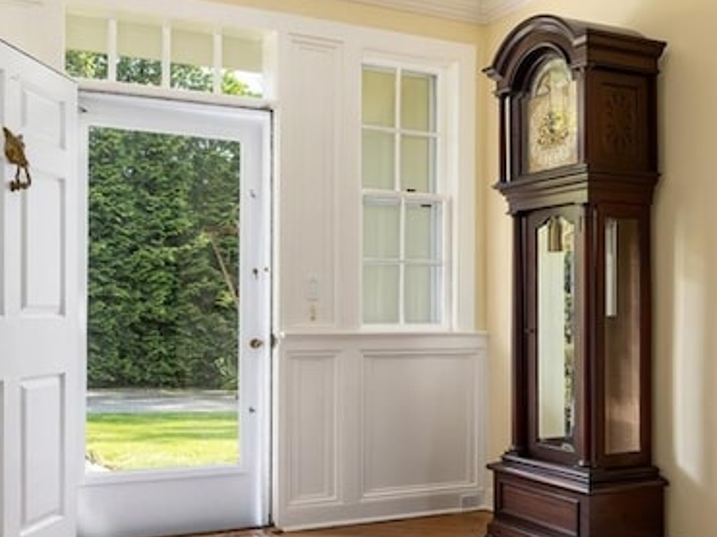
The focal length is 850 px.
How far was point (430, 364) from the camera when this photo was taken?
475 cm

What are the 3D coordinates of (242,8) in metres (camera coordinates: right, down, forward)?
(-0.58, -1.30, 4.24)

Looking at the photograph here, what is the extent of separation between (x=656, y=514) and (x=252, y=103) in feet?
8.76

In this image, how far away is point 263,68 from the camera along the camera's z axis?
173 inches

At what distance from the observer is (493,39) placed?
4970 millimetres

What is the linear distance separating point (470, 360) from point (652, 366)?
116 cm

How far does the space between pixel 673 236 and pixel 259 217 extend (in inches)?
77.0

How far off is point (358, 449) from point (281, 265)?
3.47ft

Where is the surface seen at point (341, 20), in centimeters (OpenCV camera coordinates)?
(-10, -132, 453)

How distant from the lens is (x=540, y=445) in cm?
400

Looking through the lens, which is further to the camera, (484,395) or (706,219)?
(484,395)

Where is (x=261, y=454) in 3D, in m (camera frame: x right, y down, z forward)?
(-0.50, 0.96, 4.34)

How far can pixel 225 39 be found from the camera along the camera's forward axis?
4.29 m

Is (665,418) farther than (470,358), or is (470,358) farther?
(470,358)

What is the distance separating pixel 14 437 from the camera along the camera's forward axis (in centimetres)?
330

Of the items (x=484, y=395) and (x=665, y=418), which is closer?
(x=665, y=418)

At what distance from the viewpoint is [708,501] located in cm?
369

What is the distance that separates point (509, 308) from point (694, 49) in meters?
1.62

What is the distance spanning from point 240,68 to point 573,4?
1.72m

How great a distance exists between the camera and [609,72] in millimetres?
3812

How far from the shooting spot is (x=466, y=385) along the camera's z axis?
4868 mm
